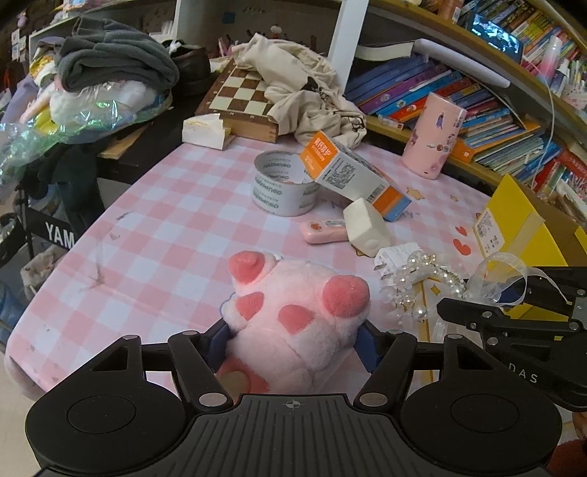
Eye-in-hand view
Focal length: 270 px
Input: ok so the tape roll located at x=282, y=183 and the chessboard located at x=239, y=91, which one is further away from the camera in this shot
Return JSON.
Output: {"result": "chessboard"}
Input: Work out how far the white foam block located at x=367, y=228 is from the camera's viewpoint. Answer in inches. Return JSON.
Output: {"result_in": 10.3}
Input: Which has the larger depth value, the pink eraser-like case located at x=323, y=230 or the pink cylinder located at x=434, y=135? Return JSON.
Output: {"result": "pink cylinder"}
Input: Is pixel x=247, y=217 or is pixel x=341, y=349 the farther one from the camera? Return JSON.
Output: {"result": "pixel x=247, y=217"}
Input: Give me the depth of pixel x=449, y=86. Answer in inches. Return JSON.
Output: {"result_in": 18.2}
